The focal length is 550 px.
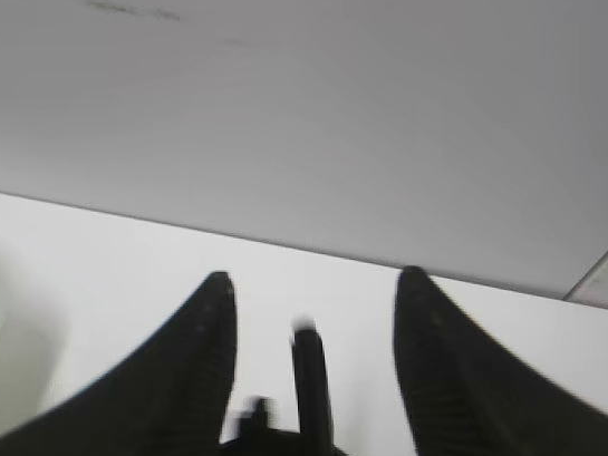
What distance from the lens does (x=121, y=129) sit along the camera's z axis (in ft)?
0.949

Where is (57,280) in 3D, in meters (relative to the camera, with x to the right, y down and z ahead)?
(-0.135, 0.028, 0.309)

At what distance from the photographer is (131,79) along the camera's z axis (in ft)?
0.851

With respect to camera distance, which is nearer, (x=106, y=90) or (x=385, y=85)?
(x=385, y=85)

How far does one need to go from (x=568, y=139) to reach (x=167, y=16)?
18.0 centimetres

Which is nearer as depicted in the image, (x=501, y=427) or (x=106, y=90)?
(x=501, y=427)

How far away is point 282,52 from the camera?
9.02 inches

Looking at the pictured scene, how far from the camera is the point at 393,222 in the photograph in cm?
30.9

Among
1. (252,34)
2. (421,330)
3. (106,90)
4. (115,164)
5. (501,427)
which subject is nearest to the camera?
(501,427)

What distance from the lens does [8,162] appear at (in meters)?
0.331

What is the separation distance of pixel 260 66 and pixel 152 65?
0.051 m

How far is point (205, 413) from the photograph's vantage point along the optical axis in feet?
0.302

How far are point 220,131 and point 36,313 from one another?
135mm

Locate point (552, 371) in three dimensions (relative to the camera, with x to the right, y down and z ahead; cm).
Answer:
(13.7, 7.9, 30.4)

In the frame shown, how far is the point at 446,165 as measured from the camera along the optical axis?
265 mm

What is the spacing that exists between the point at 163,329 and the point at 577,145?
0.694 feet

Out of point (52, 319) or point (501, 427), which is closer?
point (501, 427)

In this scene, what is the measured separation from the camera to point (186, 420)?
0.080 meters

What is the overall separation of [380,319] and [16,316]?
0.628 ft

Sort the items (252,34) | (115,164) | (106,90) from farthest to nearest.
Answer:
(115,164), (106,90), (252,34)

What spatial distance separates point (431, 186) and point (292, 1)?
4.72 inches

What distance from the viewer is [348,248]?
33.4cm

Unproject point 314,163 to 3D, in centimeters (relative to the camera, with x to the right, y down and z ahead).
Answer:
(0.5, -3.4, 28.2)
